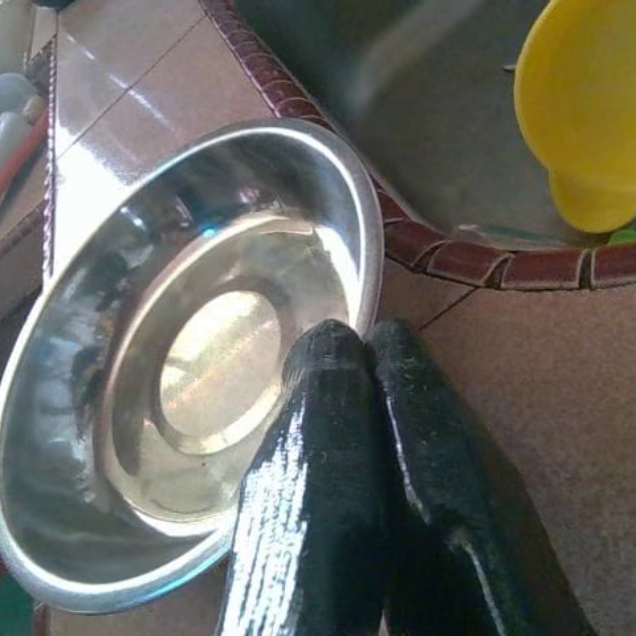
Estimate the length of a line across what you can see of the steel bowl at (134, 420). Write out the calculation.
True size: about 14.6 cm
Edges: (27, 589), (321, 128)
Size in the image = sqrt((321 - 27)^2 + (589 - 128)^2) = 547 px
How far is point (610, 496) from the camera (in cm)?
9.4
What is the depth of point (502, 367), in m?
0.116
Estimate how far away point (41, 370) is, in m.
0.195
